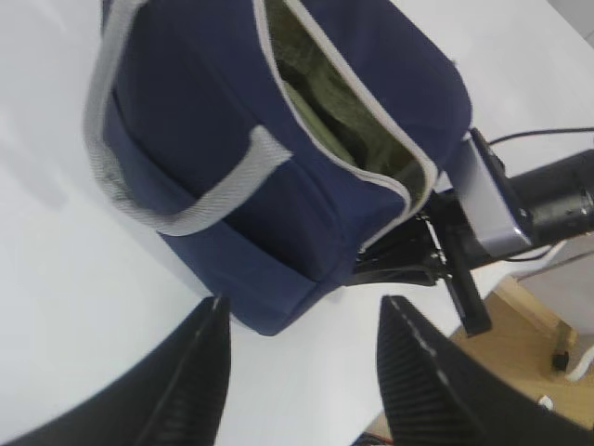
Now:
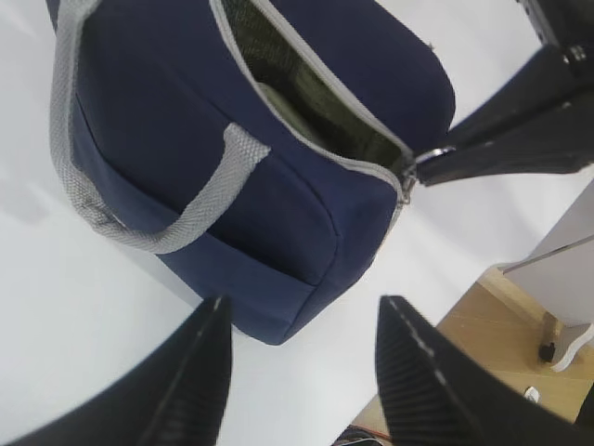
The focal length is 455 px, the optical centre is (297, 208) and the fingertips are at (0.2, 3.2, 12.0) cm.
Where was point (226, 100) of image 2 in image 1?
[257, 103]
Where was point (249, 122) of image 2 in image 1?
[275, 125]
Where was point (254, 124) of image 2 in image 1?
[280, 129]
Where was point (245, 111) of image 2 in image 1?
[272, 115]
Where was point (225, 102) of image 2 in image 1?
[256, 105]
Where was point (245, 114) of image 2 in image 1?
[272, 118]
